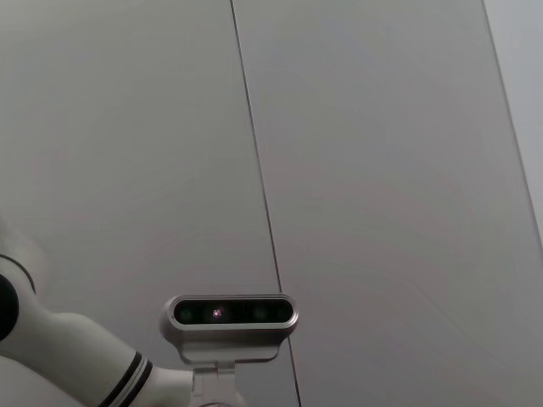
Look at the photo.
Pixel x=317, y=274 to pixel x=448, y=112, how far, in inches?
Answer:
12.4 in.
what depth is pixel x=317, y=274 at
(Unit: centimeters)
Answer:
77.9 cm.
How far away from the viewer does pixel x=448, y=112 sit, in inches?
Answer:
34.6 in.
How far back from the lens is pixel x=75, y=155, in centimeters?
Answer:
75.7 cm.
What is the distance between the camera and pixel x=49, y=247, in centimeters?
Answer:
73.0 cm.
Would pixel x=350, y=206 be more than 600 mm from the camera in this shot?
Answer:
Yep.
